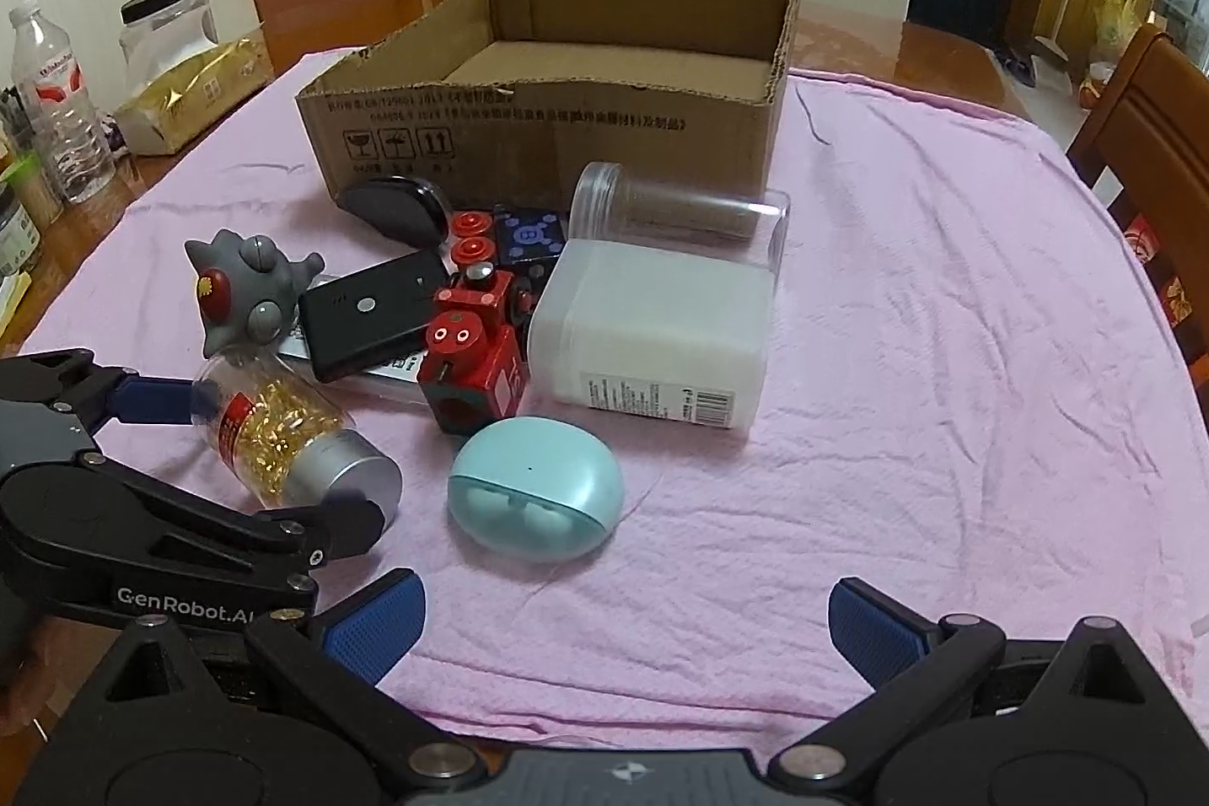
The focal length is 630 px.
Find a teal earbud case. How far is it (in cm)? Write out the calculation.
Pixel: (536, 497)
Opposite edges: (450, 471), (622, 506)
Size in pixels = √((622 − 450)² + (506 − 471)²) = 176 px
True size ≈ 5.7 cm
Distance = focal length × true size / size in pixels = 630 × 5.7 / 176 = 20.4 cm
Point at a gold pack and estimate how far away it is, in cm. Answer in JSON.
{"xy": [186, 92], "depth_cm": 38.8}
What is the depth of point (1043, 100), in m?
2.238
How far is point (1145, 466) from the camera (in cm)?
21.3
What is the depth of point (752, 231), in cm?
25.2
